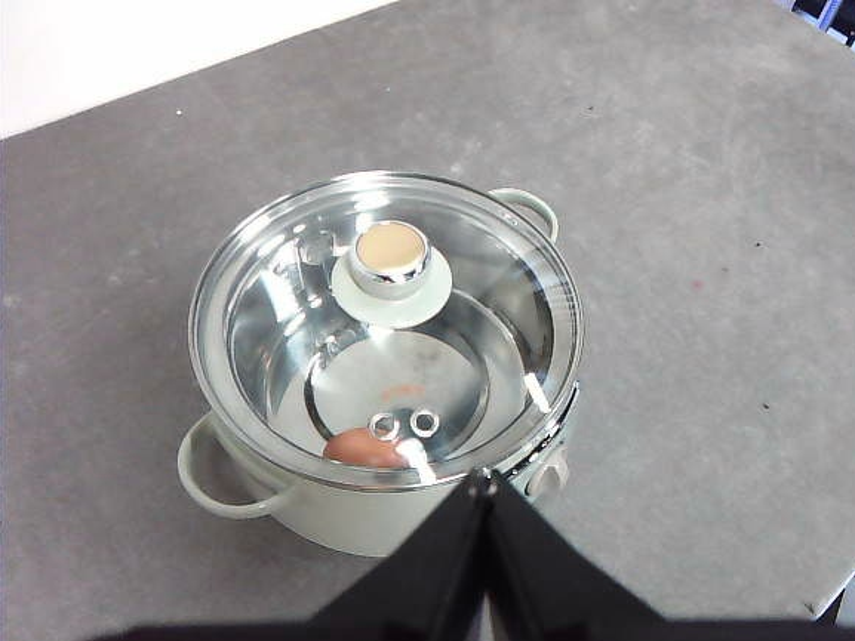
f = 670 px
Query: Which side, right or left, should the arm veer to avoid clipping the pot handle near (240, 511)?
Result: right
Query: If a divider were set up midway between the lid and the pot handle, which compartment would the pot handle end up in, from the camera's view: left or right?
Result: left
